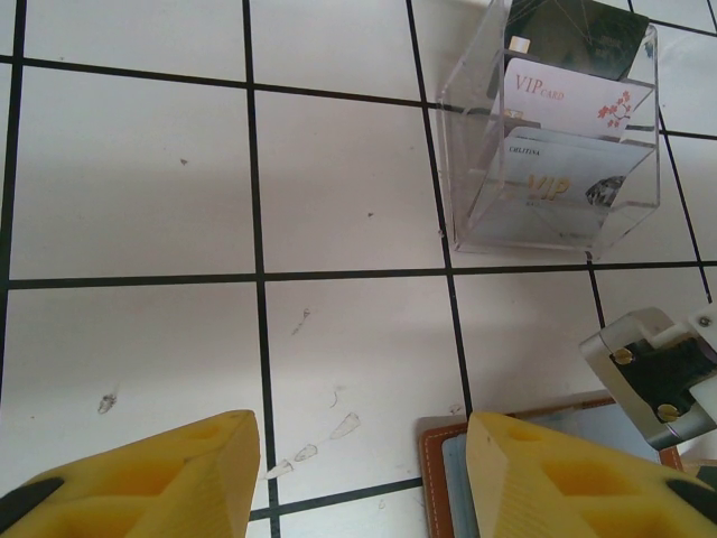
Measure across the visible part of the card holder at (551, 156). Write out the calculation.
Actual size ≈ 12.1 cm
Edge pixels: (438, 130), (658, 130)
Apparent size = 658 - 438 = 220 px
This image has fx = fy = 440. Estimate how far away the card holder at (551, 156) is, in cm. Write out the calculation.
Depth = focal length × actual size / apparent size = 440 × 12.1 / 220 = 24.2 cm
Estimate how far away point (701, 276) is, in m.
0.302
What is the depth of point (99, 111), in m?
0.199
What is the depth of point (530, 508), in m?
0.061
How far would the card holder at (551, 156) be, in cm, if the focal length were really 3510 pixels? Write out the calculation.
Depth = focal length × actual size / apparent size = 3510 × 12.1 / 220 = 193.1 cm
